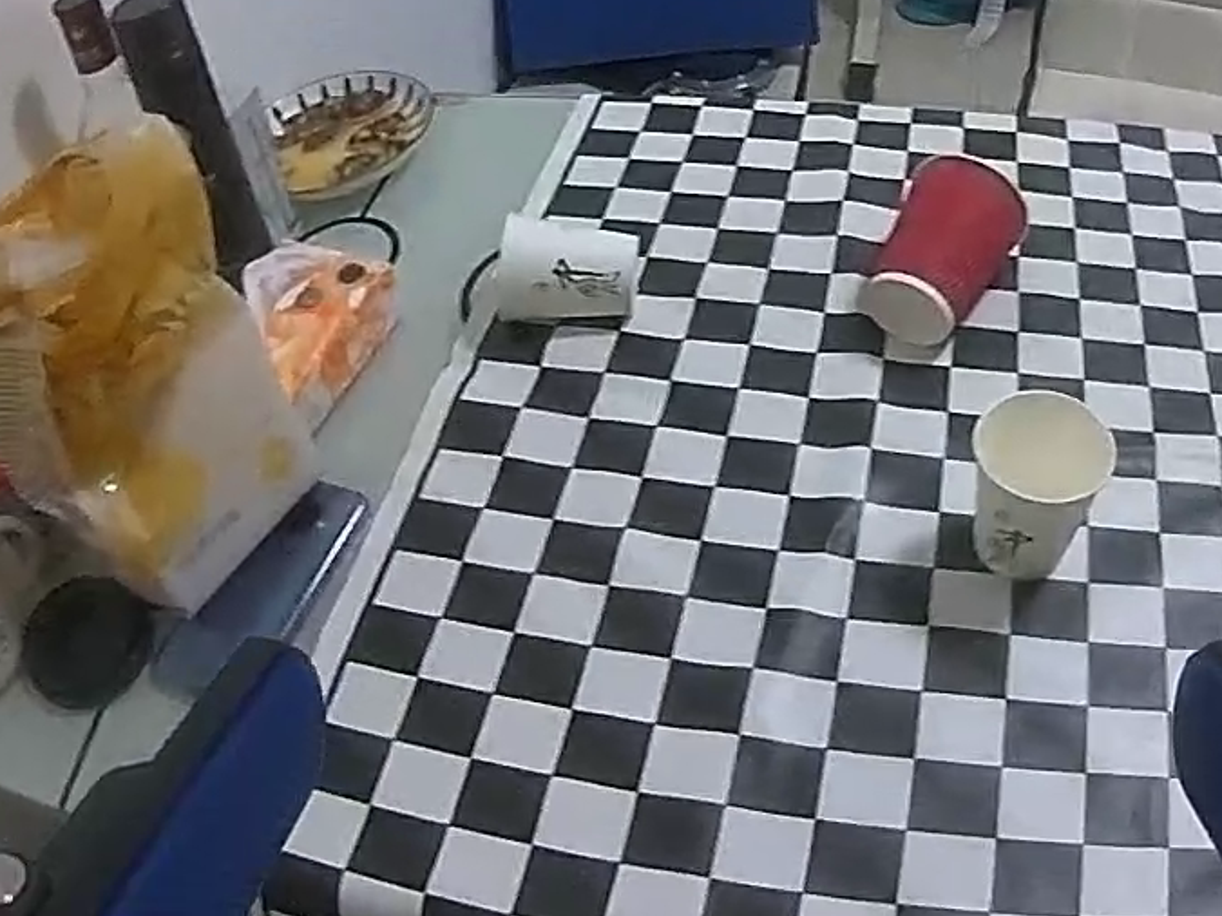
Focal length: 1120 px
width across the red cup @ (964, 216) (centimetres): 7.4
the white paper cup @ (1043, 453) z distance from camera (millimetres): 554
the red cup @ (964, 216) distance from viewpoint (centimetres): 71.1
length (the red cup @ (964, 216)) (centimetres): 13.5
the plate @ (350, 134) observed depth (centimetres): 90.9
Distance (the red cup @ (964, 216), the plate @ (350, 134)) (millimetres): 529
